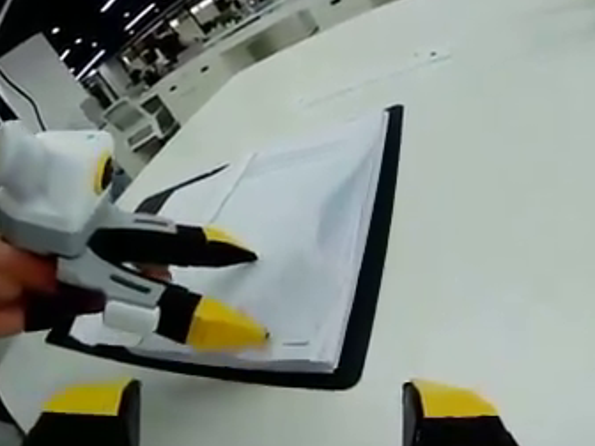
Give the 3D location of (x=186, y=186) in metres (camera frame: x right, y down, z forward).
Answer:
(-0.175, -0.058, 0.574)

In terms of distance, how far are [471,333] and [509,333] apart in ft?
0.068

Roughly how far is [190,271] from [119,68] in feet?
18.765

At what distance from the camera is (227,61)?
2.629 m

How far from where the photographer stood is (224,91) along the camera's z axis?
1.097m

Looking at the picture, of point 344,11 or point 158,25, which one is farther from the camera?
point 158,25

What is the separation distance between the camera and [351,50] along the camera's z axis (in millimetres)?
703

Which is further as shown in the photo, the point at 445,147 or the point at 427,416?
the point at 445,147

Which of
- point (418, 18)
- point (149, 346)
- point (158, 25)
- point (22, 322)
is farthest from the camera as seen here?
point (158, 25)

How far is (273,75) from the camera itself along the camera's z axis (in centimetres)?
87.9

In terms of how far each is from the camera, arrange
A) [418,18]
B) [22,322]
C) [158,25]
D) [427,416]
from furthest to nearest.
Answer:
[158,25] > [418,18] > [22,322] > [427,416]

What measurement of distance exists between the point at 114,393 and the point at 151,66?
217.24 inches

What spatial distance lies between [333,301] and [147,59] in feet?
18.083

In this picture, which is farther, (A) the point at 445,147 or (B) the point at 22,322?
(A) the point at 445,147

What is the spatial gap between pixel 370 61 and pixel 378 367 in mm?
530

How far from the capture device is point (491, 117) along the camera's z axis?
299mm

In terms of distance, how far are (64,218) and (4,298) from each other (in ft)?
0.253

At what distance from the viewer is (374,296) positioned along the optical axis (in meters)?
0.227

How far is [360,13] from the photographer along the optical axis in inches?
81.98

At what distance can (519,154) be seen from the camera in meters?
0.247

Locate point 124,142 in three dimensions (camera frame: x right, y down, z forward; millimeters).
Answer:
(-1680, -800, 3335)

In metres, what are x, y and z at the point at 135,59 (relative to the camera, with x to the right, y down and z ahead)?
(-2.355, -2.454, 4.800)

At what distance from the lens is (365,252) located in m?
0.261
